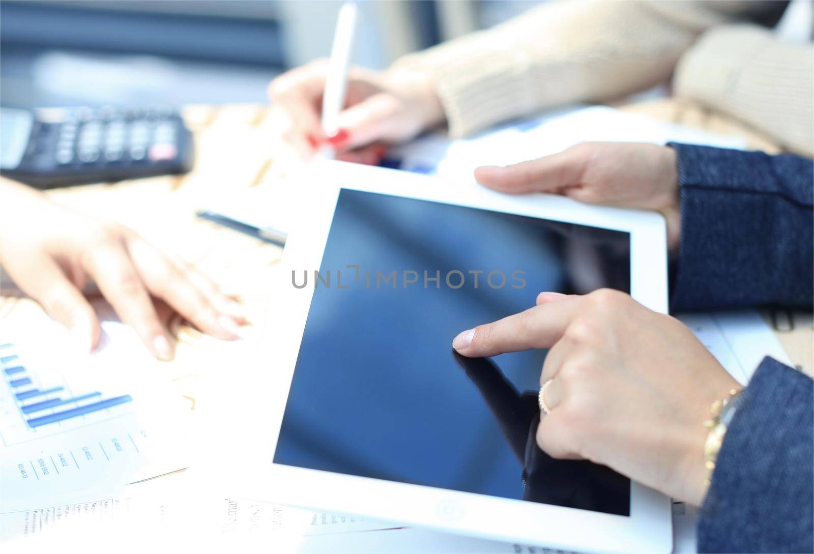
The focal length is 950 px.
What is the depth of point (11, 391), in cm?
53.7
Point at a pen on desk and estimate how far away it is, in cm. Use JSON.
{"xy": [246, 228], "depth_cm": 67.3}
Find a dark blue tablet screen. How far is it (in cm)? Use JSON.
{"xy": [413, 365], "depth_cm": 51.0}
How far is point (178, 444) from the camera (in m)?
0.52
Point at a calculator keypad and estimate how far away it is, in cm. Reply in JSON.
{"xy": [116, 136], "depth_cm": 74.6}
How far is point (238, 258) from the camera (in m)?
0.65
